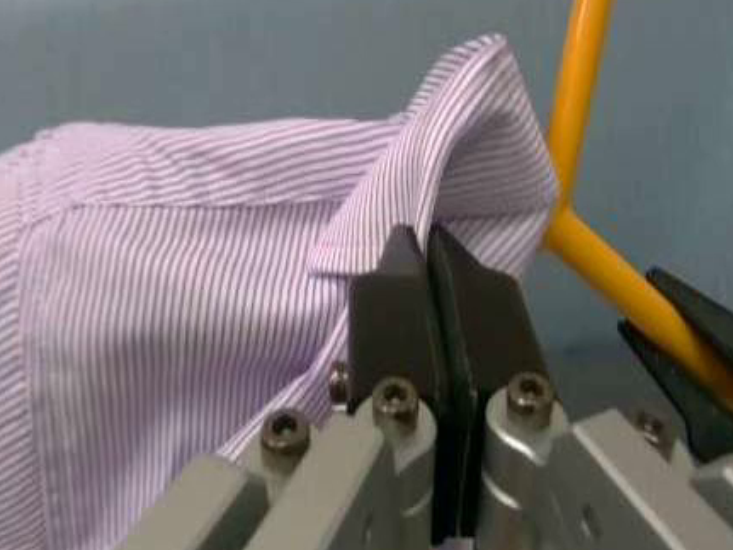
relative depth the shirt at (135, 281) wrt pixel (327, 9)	-365 millimetres.
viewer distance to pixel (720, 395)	166 millimetres.
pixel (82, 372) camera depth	150 millimetres.
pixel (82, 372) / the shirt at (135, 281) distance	23 millimetres.
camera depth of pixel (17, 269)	155 millimetres.
